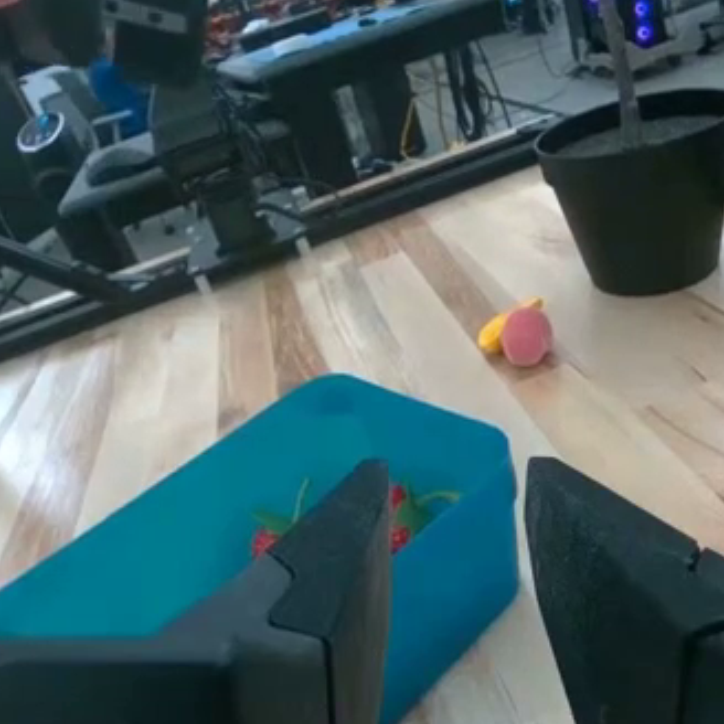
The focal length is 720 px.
A card covers exactly one half of the image, left or right. Which half must it be if the plant pot located at (641, 195) is showing? Answer in JSON.
=> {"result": "left"}
If someone crossed the pink ball located at (528, 334) over to the gripper's opposite side, would it move right or left as seen by the camera? Answer in JSON.
=> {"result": "left"}
If you swept your gaze across the photo from one side edge to the other, which edge, right or left, should you start from to reach the plant pot located at (641, 195) as late as possible? Answer in JSON.
=> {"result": "left"}
